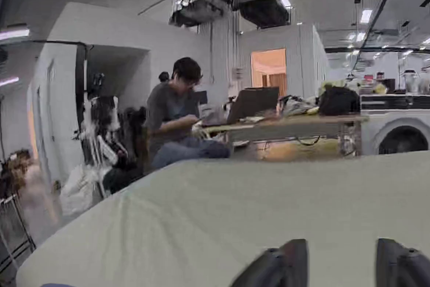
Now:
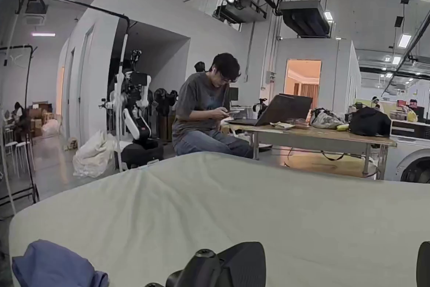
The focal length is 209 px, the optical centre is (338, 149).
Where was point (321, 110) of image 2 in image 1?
[289, 97]
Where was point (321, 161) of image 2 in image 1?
[298, 148]
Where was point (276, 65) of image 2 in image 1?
[240, 61]
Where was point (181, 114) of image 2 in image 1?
[152, 129]
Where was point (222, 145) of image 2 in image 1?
[197, 151]
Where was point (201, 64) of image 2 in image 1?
[165, 74]
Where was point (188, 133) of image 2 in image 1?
[162, 146]
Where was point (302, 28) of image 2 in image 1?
[261, 19]
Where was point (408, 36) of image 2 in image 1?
[370, 11]
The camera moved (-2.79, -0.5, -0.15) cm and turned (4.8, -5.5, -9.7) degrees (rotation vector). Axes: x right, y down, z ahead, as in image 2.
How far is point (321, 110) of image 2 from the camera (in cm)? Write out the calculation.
Same point in image 1: (289, 97)
Lens distortion: small
Corrected for the turn = (289, 97) rotated by (-4.8, 5.5, 9.7) degrees = (318, 110)
Parallax in x = 318 - 321 = -3 px, too small to triangulate
Depth by eye ≈ 138.9 cm
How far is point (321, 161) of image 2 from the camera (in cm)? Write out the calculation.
Same point in image 1: (298, 148)
Lens distortion: small
Corrected for the turn = (298, 148) rotated by (-4.8, 5.5, 9.7) degrees = (318, 160)
Parallax in x = 318 - 321 = -3 px, too small to triangulate
Depth by eye ≈ 168.2 cm
